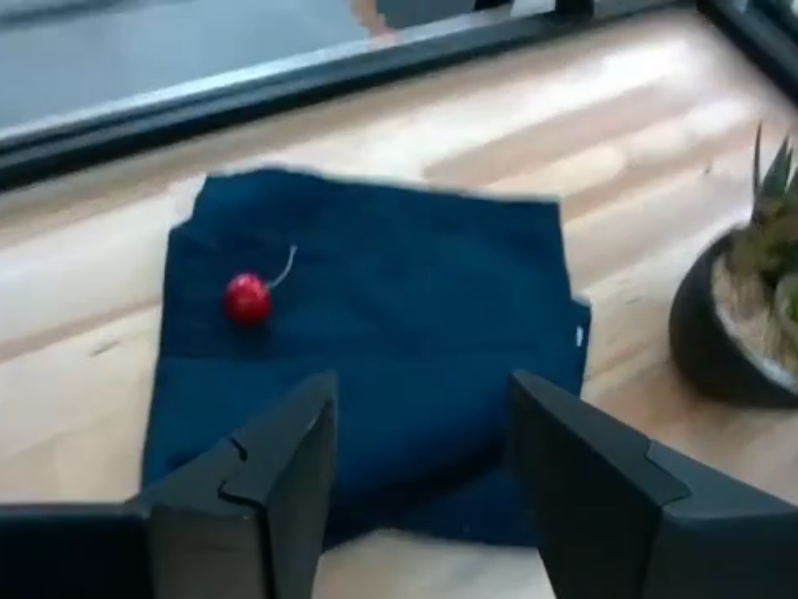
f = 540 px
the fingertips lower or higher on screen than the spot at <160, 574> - higher
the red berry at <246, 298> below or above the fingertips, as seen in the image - above
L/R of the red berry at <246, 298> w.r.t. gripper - left
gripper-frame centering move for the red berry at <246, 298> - 8 cm left and 3 cm down
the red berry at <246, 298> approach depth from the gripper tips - 15 cm
